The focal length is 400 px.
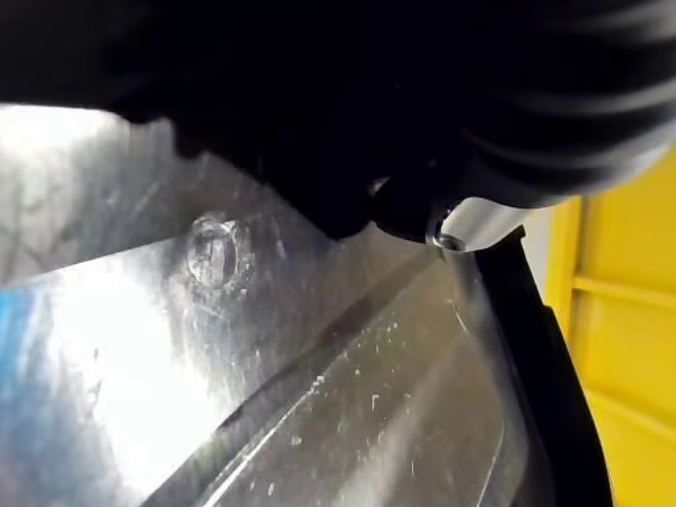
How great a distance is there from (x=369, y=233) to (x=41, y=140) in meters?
0.072

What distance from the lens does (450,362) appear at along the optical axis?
0.128 metres

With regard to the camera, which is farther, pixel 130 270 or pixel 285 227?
pixel 285 227

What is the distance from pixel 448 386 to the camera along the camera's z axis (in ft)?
0.410

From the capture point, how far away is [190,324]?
2.57 inches

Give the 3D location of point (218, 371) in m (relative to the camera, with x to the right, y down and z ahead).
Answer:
(-0.021, 0.020, 0.069)

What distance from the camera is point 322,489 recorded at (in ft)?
0.274

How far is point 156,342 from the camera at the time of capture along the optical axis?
2.38 inches

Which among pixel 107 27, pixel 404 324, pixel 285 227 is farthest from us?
pixel 404 324

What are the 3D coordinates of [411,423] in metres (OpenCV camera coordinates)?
(0.020, 0.046, 0.109)

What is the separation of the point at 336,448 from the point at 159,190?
6.5cm

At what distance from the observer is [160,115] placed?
0.202 feet

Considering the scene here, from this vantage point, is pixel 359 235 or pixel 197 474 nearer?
pixel 197 474

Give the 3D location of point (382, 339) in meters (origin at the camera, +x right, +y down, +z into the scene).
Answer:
(0.011, 0.022, 0.104)

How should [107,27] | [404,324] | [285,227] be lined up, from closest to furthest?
[107,27] → [285,227] → [404,324]

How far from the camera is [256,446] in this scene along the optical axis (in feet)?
0.240

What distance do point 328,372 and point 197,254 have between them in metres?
0.040

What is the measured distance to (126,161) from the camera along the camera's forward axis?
0.059m

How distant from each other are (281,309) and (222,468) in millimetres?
29

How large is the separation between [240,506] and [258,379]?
0.021 meters

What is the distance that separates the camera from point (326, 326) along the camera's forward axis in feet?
0.302
